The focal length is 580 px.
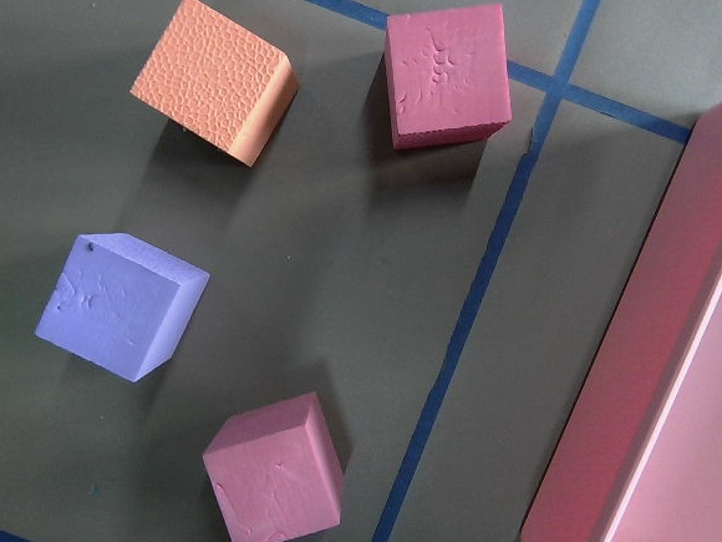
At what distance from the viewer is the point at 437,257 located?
14.26 inches

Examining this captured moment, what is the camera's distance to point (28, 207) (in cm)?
36.4

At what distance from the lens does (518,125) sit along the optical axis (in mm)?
356

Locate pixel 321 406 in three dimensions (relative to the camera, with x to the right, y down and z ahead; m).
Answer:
(-0.025, 0.087, 0.371)

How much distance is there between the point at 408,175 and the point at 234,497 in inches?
8.38

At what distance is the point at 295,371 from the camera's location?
0.369m

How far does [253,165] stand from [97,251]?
4.16 inches

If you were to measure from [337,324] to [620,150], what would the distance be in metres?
0.208

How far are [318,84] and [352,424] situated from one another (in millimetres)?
216

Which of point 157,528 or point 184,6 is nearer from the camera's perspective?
point 184,6

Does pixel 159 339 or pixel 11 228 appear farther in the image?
pixel 11 228

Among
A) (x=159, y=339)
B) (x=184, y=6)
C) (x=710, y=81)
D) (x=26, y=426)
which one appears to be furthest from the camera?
(x=26, y=426)

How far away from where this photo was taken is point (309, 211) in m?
0.361

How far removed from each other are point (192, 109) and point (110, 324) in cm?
12.3

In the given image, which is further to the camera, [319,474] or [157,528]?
[157,528]

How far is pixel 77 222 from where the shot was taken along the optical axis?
0.364 meters

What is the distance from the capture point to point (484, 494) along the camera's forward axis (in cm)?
37.3

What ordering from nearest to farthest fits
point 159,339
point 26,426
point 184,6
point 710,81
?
point 184,6 → point 159,339 → point 710,81 → point 26,426

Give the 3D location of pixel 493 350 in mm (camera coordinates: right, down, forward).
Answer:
(84, 51, 366)

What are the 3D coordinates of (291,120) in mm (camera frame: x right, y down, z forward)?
(-43, -94, 357)

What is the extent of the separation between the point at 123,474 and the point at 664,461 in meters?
0.347

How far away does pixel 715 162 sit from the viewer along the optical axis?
0.308 m

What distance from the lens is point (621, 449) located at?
288 millimetres
